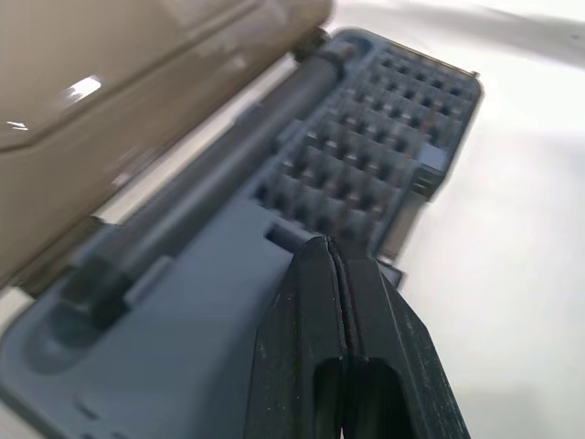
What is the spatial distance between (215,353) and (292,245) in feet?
0.119

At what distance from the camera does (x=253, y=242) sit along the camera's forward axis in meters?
0.103

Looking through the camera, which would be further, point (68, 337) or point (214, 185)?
point (214, 185)

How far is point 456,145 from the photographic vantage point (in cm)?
13.3

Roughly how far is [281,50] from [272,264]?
0.366 feet

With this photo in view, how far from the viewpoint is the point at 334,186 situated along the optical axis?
4.51 inches

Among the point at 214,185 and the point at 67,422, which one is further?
the point at 214,185

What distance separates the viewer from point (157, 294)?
0.301 feet

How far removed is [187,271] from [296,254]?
0.103ft

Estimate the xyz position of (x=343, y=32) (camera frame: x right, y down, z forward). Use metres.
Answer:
(0.024, -0.090, 0.167)

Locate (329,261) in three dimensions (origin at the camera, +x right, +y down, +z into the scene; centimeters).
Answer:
(0.8, 0.8, 7.6)

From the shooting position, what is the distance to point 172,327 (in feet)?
0.285

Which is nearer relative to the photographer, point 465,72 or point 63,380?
point 63,380

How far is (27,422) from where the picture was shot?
0.077 m

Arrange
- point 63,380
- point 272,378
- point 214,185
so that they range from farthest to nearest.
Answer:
point 214,185, point 63,380, point 272,378

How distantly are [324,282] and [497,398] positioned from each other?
0.236 feet

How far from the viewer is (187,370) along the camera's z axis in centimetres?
8.1

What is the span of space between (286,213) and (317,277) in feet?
0.139

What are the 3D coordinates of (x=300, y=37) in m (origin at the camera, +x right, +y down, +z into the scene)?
(0.004, -0.089, 0.171)

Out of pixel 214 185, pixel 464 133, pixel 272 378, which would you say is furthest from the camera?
pixel 464 133

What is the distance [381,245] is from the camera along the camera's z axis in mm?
110

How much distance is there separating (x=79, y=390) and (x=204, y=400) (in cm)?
2.7

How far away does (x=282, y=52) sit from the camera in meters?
0.164
